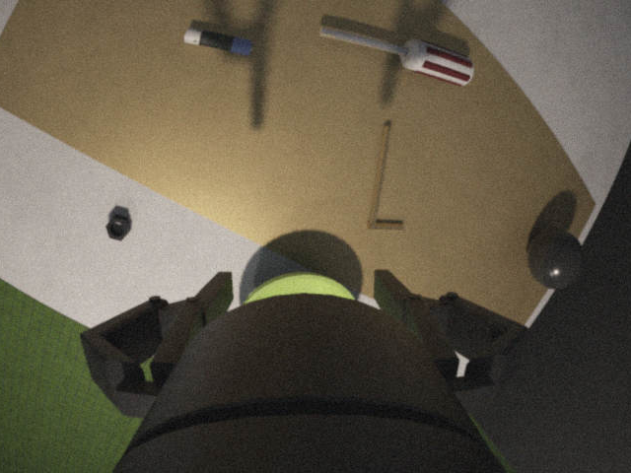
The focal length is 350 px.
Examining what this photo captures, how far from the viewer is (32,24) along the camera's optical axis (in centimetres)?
15.3

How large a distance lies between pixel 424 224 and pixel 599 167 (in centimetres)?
29.3

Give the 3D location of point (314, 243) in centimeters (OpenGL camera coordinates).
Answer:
(-0.1, -0.6, -26.9)

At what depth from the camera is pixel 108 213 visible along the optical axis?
0.22 meters

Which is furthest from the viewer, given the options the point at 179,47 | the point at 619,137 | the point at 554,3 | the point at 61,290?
the point at 619,137

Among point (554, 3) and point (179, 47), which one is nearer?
point (179, 47)

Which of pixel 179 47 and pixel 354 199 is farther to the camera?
pixel 354 199

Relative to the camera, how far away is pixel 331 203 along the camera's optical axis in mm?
261

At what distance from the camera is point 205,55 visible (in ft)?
0.66

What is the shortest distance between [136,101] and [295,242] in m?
0.15

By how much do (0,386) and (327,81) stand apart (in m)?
1.63

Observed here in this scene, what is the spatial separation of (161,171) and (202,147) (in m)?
0.03

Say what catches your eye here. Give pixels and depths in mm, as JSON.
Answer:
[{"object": "screwdriver", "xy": [417, 56], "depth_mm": 214}, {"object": "battery", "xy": [218, 40], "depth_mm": 190}, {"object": "ball", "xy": [555, 258], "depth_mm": 288}, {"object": "hex key", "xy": [379, 186], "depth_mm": 261}, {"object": "nut", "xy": [111, 230], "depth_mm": 219}]

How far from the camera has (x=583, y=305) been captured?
49.5 cm

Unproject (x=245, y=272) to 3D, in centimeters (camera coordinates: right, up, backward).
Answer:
(-5.4, -2.8, -26.3)

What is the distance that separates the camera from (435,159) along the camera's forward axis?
0.27 m

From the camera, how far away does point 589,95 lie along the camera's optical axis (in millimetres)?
298

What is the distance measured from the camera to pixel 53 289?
0.22 m
